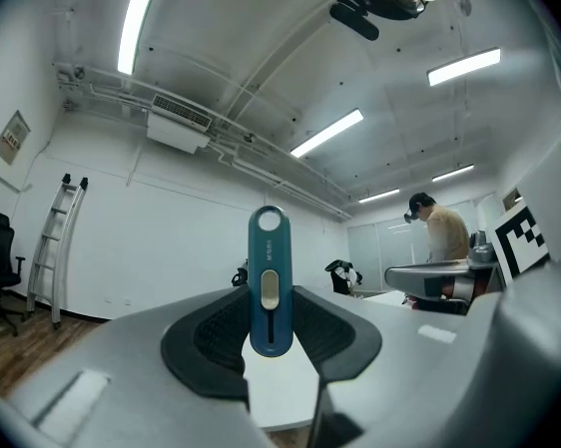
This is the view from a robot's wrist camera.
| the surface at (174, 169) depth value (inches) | 56.3 |
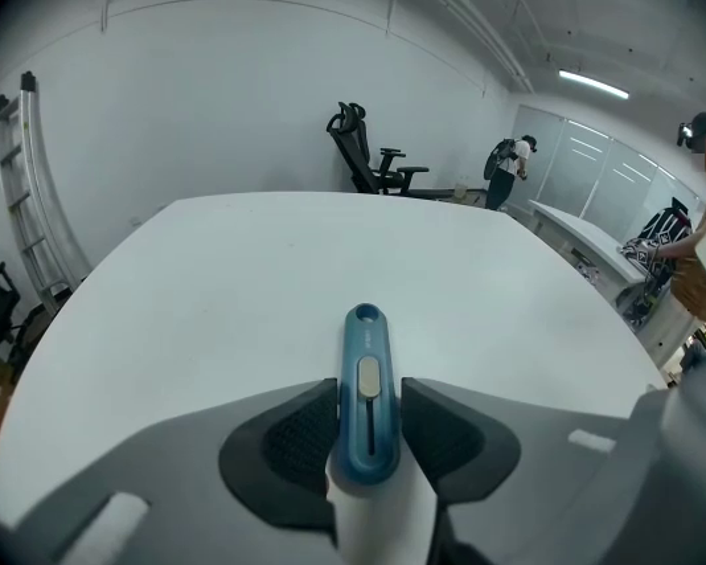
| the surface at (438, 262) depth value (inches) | 8.5 |
